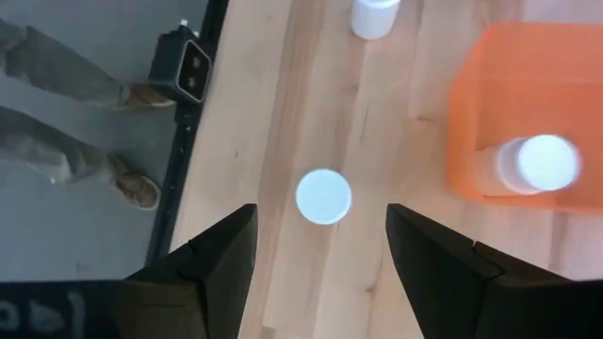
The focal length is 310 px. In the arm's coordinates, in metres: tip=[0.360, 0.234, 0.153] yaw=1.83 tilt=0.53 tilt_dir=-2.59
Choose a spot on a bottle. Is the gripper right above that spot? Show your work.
Bottle: at (375, 16)
Going straight down, the gripper lands at: (339, 218)
Error right in the picture ≈ 0.029 m
Error up in the picture ≈ 0.162 m
Picture right, in the arm's axes = (cos(yaw), sin(yaw)) = (cos(1.83), sin(1.83)) = (-0.256, 0.967)
Picture up, in the arm's axes = (-sin(yaw), cos(yaw)) = (-0.967, -0.256)
Move = error right × picture right + error up × picture up = 0.029 × (-0.256, 0.967) + 0.162 × (-0.967, -0.256) = (-0.164, -0.013) m
Target = tip + move = (0.360, 0.234) + (-0.164, -0.013) = (0.196, 0.221) m
Distance to move = √((-0.164)² + (-0.013)²) = 0.165 m
Lined up (within 0.02 m)? 0.165 ≥ 0.02, so no
